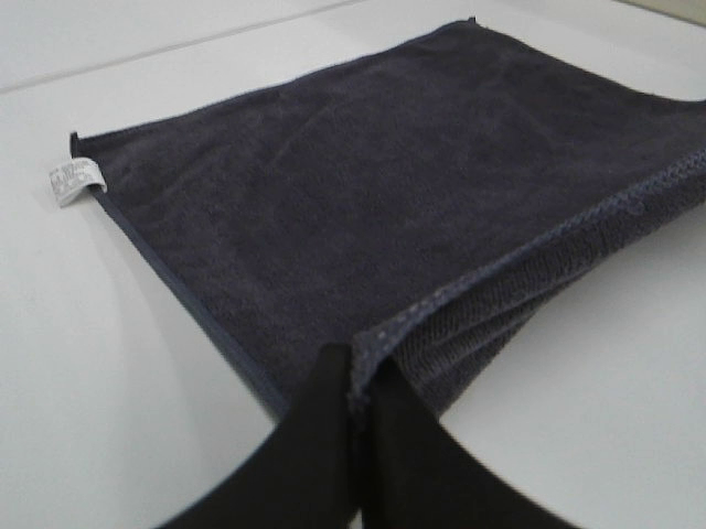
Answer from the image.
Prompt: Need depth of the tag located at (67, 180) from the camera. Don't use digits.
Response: Twelve inches

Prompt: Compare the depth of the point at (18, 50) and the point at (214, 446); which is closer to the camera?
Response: The point at (214, 446)

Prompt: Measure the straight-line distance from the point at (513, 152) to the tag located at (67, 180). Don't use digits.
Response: Ten inches

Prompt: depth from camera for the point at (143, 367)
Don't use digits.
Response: Nine inches

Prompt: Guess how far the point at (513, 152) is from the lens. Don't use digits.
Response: Thirteen inches

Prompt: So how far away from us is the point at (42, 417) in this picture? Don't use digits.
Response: Eight inches

